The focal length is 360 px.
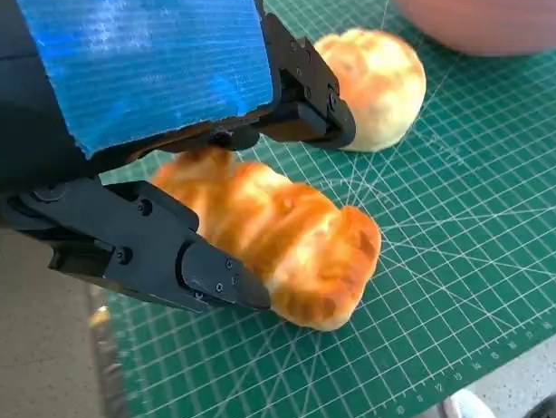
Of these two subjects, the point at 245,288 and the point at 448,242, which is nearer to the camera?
the point at 245,288

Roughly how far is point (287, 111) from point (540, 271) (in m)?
0.150

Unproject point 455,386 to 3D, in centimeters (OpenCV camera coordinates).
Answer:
(7.5, 7.5, 14.8)

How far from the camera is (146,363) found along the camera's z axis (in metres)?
0.163

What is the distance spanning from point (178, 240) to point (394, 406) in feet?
0.387

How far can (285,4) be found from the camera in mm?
312

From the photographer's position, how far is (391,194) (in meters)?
0.200

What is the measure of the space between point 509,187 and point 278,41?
166 mm

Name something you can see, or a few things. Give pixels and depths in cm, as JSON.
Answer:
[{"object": "bread", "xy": [292, 238], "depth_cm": 14.3}]

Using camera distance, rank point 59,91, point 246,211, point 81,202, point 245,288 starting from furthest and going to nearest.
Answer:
point 246,211
point 245,288
point 81,202
point 59,91

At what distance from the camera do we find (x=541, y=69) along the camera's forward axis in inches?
9.64

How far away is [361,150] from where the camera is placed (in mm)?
212

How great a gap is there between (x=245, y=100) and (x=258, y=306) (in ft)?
0.240

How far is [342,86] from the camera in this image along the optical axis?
0.623 ft

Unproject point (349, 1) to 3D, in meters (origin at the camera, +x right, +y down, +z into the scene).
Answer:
(0.063, -0.183, 0.309)

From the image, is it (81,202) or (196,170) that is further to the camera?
(196,170)

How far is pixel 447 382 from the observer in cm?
14.9

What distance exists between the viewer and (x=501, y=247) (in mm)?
178
